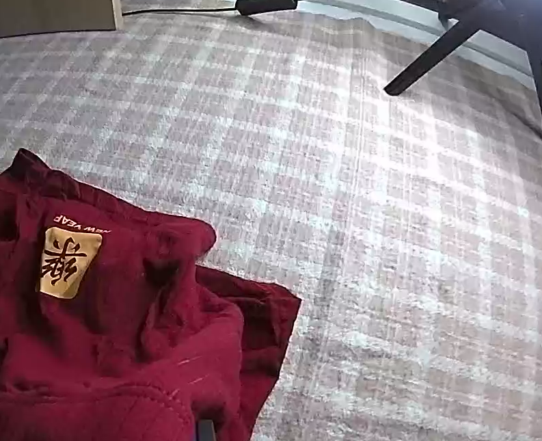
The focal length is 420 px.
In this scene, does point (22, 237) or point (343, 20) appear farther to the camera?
point (343, 20)

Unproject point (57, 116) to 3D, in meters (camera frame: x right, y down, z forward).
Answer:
(-0.177, -0.100, 0.329)

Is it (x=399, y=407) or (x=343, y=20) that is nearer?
(x=399, y=407)

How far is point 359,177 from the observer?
304mm

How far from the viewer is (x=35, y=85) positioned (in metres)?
0.358

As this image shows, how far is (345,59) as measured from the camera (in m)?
0.392

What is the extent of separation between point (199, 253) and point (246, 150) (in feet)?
0.319

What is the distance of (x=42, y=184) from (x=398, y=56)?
35.9 centimetres

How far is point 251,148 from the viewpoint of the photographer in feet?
1.022

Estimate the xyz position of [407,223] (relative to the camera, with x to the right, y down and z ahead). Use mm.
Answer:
(95, -1, 285)

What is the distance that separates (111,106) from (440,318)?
0.981 ft

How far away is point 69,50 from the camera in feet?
1.291

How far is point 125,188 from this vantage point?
284 millimetres

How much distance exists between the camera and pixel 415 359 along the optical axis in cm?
23.1

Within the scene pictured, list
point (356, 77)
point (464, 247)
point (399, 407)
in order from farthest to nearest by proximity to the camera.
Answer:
point (356, 77) > point (464, 247) > point (399, 407)

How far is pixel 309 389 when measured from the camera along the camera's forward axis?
21.6cm

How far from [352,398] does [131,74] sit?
32.4 centimetres

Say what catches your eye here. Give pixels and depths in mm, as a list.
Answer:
- dark red garment [97, 338]: 208 mm
